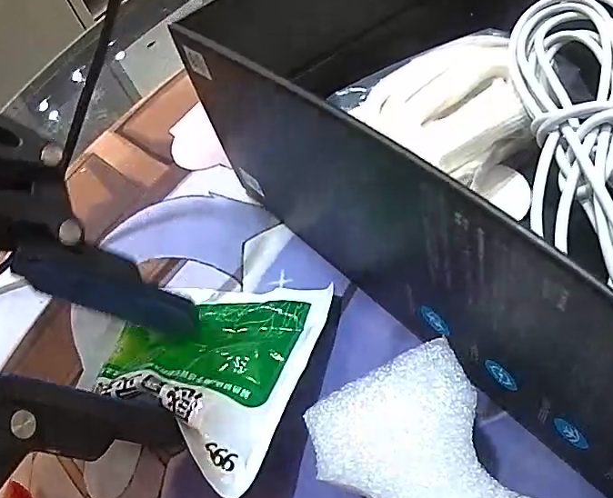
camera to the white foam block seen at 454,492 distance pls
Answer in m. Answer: 0.100 meters
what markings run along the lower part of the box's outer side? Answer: round blue icons
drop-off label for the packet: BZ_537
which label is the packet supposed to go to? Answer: The packet should go to BZ_537.
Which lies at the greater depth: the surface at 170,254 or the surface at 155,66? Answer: The surface at 155,66
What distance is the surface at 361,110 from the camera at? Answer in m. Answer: 0.182 meters
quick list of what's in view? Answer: A green and white packet, a piece of foam, and an open black box holding a coiled cable and some pale gloves, all on a patterned surface.
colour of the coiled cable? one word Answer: White
